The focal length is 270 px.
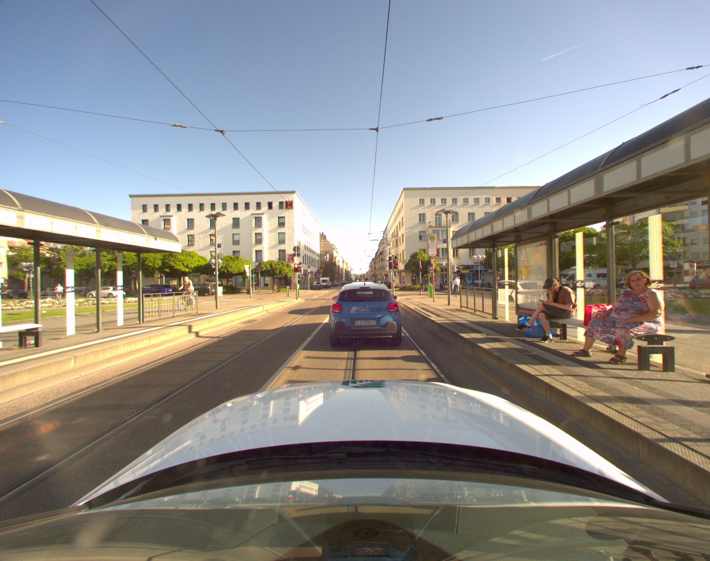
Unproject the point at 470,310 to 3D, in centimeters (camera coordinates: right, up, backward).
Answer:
(428, -122, -1030)

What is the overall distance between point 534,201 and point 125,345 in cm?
837

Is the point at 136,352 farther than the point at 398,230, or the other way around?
the point at 398,230

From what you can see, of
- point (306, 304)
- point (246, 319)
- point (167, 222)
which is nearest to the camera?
point (246, 319)

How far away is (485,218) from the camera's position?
250 inches

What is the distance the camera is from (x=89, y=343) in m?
5.56

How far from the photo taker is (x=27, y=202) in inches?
185

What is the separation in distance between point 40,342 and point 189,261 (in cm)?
3661

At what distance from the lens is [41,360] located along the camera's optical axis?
430 centimetres

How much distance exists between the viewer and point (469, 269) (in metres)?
37.5

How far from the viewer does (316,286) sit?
167ft

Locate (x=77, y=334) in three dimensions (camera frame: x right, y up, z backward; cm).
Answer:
(-738, -144, -695)

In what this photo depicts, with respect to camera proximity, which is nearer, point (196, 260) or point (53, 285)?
point (196, 260)

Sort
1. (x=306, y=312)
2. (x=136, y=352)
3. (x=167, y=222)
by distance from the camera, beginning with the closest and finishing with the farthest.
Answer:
(x=136, y=352) < (x=306, y=312) < (x=167, y=222)

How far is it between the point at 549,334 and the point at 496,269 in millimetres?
3576

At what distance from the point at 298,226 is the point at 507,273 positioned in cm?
4670

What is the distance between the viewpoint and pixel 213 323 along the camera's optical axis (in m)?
8.91

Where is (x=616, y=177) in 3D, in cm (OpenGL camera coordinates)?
(287, 112, -297)

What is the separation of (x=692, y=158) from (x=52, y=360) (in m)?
8.37

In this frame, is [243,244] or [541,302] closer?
[541,302]

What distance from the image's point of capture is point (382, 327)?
586cm

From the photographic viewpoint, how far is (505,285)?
7.78 m

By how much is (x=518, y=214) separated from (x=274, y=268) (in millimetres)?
36425
